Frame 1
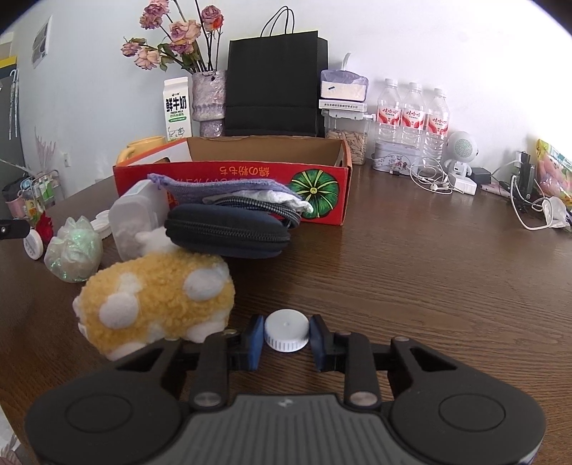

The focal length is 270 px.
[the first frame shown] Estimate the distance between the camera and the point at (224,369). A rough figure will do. 71 millimetres
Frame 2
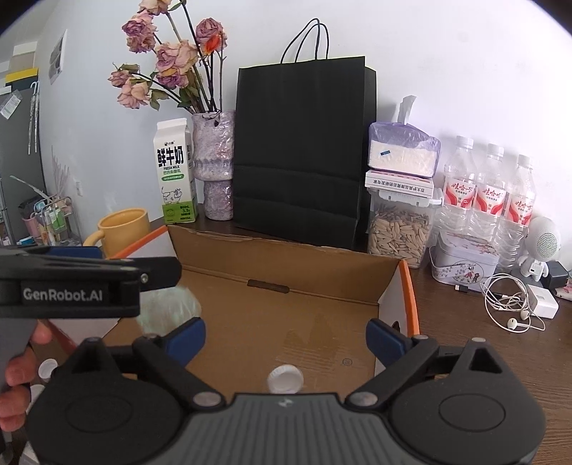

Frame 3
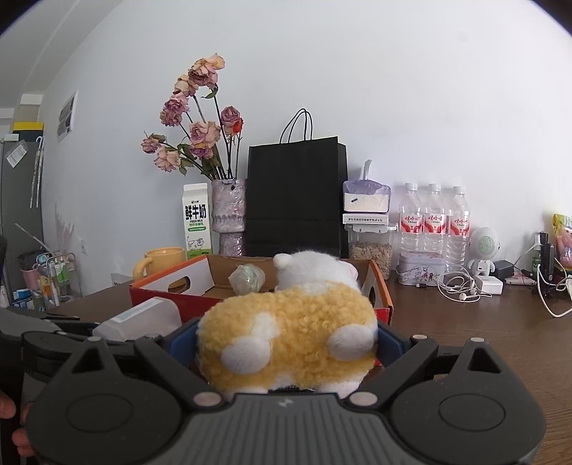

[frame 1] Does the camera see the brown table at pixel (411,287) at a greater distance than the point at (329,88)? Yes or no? No
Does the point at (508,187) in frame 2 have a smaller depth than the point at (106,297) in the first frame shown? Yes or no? No
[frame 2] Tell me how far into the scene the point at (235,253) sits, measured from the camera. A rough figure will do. 342 millimetres
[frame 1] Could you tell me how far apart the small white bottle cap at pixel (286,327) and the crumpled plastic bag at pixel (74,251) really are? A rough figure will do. 204 millimetres
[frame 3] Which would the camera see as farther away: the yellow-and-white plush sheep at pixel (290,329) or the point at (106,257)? The point at (106,257)
